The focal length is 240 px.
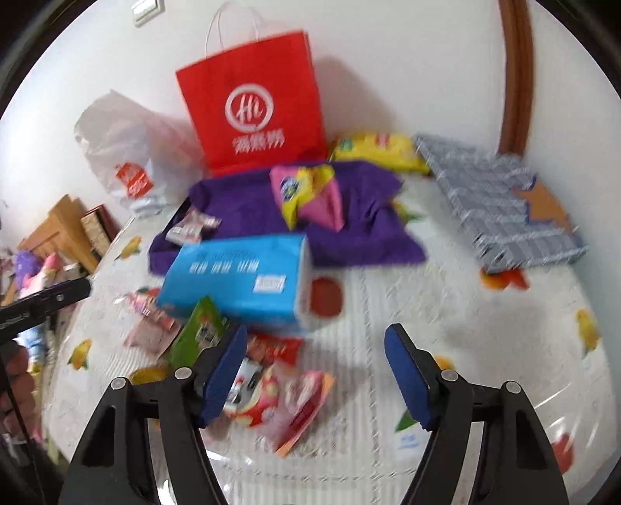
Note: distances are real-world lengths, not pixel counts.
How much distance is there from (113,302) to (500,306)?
1.799 feet

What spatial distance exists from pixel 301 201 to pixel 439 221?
0.194 meters

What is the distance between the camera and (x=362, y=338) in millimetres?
215

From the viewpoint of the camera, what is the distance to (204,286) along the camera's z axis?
0.679ft

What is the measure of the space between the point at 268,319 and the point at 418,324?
0.142m

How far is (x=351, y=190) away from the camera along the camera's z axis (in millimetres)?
362

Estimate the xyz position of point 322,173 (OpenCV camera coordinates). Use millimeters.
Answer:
(10, -130, 327)

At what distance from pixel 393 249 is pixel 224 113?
0.346m

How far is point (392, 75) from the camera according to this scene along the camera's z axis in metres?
0.352

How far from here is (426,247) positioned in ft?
0.895

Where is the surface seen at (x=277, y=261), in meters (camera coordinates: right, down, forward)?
(-0.034, -0.003, 0.214)

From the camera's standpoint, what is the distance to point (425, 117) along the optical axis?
0.411 m

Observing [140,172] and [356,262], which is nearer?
[356,262]

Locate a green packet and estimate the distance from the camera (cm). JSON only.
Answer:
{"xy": [198, 330], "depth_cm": 17.4}

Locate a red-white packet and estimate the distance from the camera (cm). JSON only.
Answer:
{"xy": [280, 392], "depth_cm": 14.0}

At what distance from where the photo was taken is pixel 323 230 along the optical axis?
0.311 meters

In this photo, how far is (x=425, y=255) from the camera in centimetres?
26.6

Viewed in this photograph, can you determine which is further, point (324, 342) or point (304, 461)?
point (324, 342)

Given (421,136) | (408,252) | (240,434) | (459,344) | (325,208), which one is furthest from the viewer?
(421,136)
